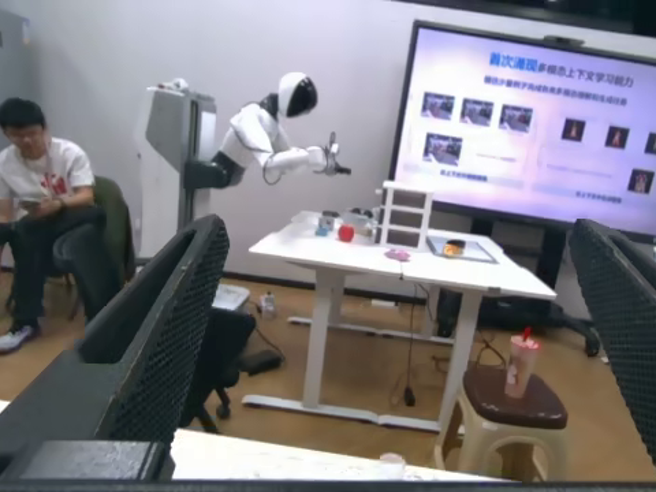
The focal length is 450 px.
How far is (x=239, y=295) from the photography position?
2.42 metres

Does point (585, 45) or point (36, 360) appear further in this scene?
point (585, 45)

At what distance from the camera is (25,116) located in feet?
7.21

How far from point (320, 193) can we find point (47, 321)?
188.0 centimetres

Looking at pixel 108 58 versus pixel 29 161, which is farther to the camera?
pixel 108 58

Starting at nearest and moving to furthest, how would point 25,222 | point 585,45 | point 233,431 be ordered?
point 233,431 → point 25,222 → point 585,45

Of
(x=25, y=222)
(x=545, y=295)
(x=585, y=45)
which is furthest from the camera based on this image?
(x=585, y=45)

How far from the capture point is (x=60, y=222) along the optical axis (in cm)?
245.6

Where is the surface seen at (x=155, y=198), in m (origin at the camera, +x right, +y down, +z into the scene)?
(-0.809, -0.222, 2.165)

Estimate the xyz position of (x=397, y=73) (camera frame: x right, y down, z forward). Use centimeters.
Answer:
(49.2, -122.1, 311.0)

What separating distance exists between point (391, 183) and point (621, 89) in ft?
5.82

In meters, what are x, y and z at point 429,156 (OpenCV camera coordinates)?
(0.674, -0.589, 2.881)

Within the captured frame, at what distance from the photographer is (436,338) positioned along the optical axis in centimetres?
279.0

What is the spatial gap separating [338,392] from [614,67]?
8.320 ft

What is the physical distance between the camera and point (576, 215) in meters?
2.81

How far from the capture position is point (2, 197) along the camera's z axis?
2.40 metres

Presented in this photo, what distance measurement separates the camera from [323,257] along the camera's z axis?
175.5cm

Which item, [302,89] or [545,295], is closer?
[545,295]

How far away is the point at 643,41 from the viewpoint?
2716 millimetres

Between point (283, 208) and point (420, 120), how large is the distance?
1.22 metres

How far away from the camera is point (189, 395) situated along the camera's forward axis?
1183 millimetres

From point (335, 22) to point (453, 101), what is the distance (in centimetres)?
102.9

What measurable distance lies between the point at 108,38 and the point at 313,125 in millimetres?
1587
